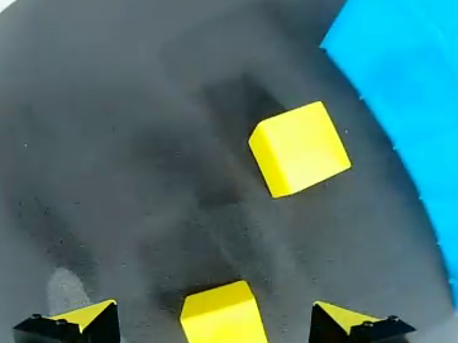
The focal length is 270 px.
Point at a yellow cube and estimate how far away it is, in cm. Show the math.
Position in the image: (297, 148)
Edges: (282, 114), (313, 184)
Size in the image = √((313 - 282)² + (184 - 114)²) = 77 px
True size ≈ 3.0 cm
Distance from the camera = focal length × true size / size in the image = 270 × 3.0 / 77 = 10.5 cm
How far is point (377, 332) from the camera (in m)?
0.07
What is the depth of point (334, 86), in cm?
13.0
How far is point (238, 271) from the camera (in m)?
0.13
